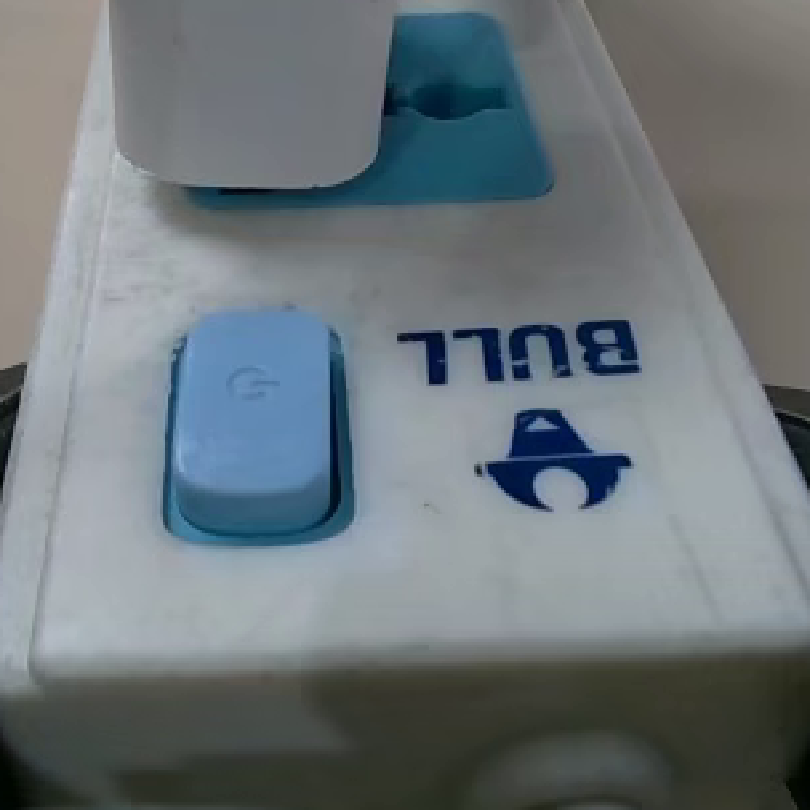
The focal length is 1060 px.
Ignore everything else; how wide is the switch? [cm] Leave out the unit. 1.1
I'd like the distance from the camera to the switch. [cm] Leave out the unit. 6.9
